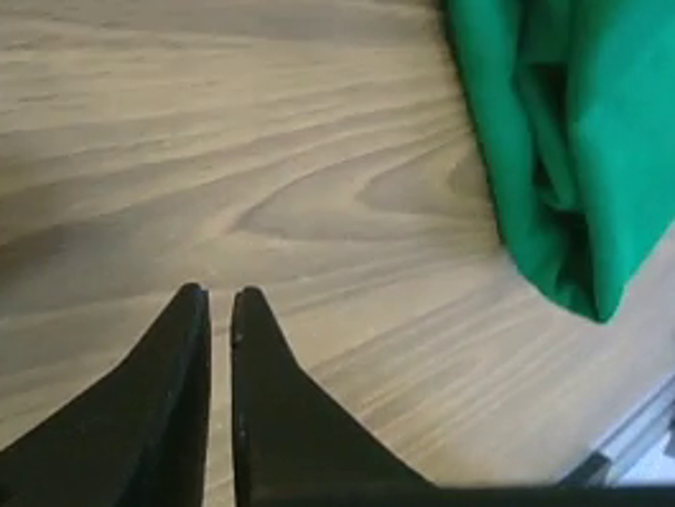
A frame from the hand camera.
[request] Do you think the point at 39,131 or the point at 671,454 is closer to the camera?
[reply] the point at 39,131
[request] Where along the depth axis is the point at 490,271, counting from the camera? Answer in m.
[reply] 0.320 m
[request] Which is farther from the spot the photo was taken from, the point at 227,230 or the point at 179,447?
[reply] the point at 227,230
